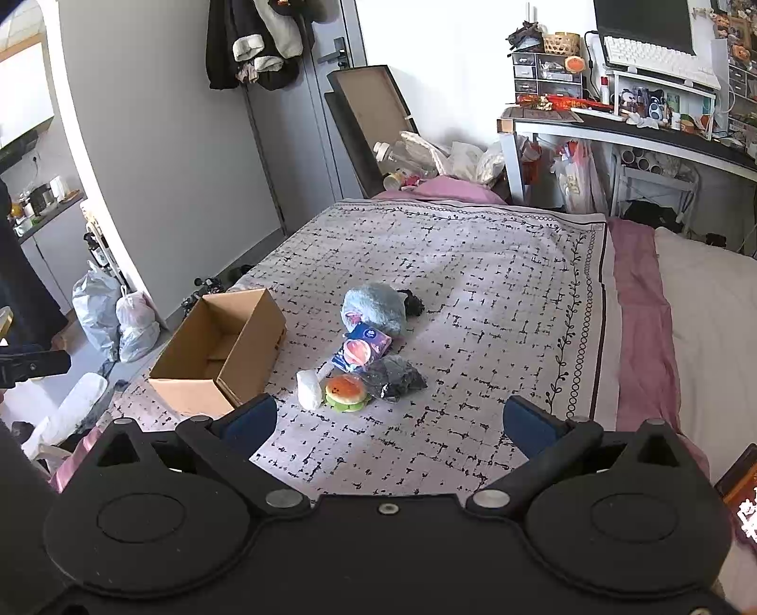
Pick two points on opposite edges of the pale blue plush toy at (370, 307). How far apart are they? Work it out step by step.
Real span ≈ 9.3 cm
Edges: (343, 304), (405, 312)
Span in pixels = √((405 - 343)² + (312 - 304)²) = 63 px
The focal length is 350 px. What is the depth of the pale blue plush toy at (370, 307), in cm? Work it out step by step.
Distance from the camera = focal length · real span / span in pixels = 350 · 9.3 / 63 = 51.7 cm
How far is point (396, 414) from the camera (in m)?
0.427
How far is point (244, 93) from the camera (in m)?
1.531
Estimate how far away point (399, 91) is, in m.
1.229
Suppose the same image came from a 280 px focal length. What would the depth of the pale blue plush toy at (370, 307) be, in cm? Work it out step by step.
Distance from the camera = focal length · real span / span in pixels = 280 · 9.3 / 63 = 41.3 cm
